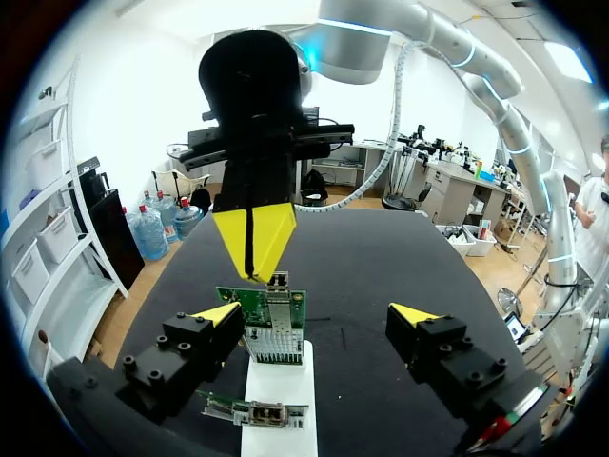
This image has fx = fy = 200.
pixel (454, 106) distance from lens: 202.9 centimeters
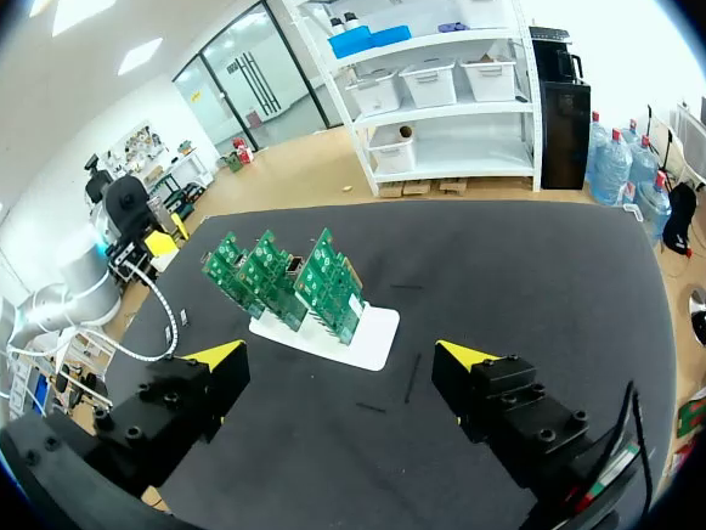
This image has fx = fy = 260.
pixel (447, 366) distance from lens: 9.4 centimeters
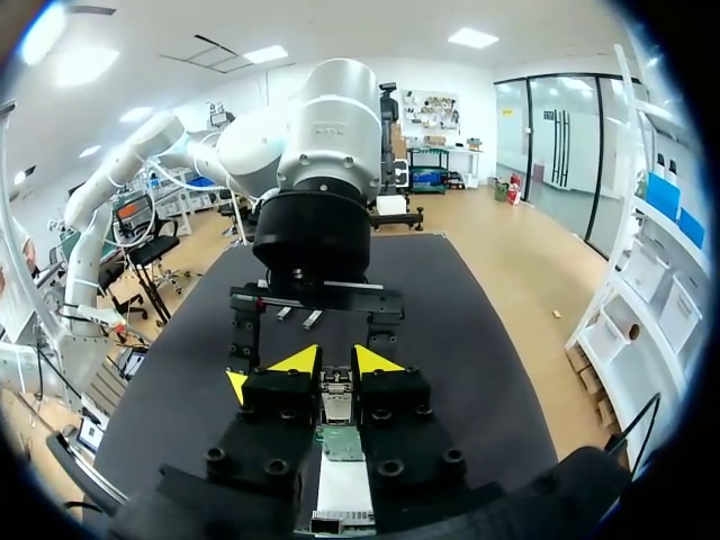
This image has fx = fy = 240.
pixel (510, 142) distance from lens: 303.9 centimeters
